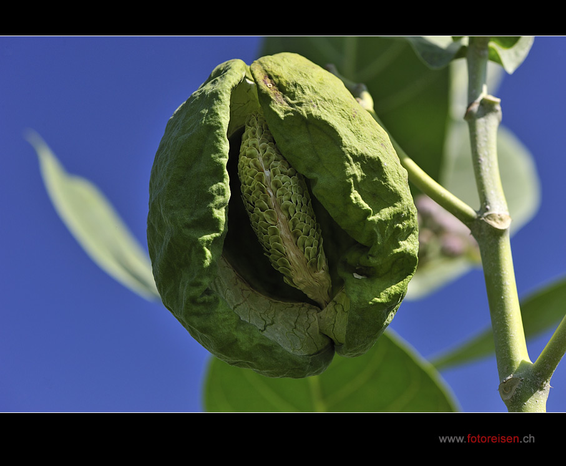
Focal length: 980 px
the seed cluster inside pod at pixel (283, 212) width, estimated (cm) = 1.9
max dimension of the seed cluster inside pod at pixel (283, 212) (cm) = 6.2
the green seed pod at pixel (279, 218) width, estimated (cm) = 7.9
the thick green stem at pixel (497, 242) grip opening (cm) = 0.9
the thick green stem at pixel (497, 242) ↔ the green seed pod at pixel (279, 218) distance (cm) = 7.2
